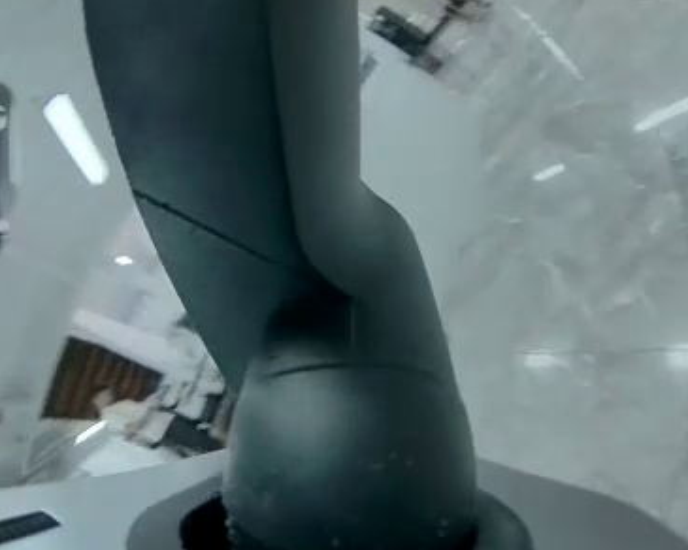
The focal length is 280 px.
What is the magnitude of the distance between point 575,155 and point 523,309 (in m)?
0.495

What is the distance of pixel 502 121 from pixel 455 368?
42.90 inches

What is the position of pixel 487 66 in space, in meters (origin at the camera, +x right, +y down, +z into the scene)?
(0.909, -1.338, 1.510)

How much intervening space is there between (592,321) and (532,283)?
20.4 centimetres

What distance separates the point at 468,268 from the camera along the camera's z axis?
939 millimetres

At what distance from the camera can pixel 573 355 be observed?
0.484 meters

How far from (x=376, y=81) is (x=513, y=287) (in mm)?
916

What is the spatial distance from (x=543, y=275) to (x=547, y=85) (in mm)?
868

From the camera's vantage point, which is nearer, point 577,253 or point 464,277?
point 577,253

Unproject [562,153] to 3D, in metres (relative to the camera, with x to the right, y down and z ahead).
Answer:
(0.671, -0.385, 0.730)

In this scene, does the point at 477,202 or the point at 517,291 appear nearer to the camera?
the point at 517,291

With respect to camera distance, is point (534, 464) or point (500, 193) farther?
point (500, 193)

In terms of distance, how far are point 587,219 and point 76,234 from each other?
435.7cm

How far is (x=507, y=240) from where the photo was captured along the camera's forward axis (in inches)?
32.24

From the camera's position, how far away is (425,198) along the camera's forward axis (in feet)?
3.233

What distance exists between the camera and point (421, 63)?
8.620ft

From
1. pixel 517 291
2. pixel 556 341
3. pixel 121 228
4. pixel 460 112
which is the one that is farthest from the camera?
pixel 121 228

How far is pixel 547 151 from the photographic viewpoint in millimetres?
797

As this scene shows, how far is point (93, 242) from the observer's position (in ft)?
10.025

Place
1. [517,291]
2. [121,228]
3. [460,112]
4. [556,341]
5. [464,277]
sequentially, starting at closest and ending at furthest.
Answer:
[556,341]
[517,291]
[464,277]
[460,112]
[121,228]

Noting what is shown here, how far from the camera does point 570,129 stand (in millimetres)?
730

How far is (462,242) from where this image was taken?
1.030m

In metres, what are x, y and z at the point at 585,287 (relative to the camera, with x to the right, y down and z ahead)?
(0.533, 0.018, 0.524)
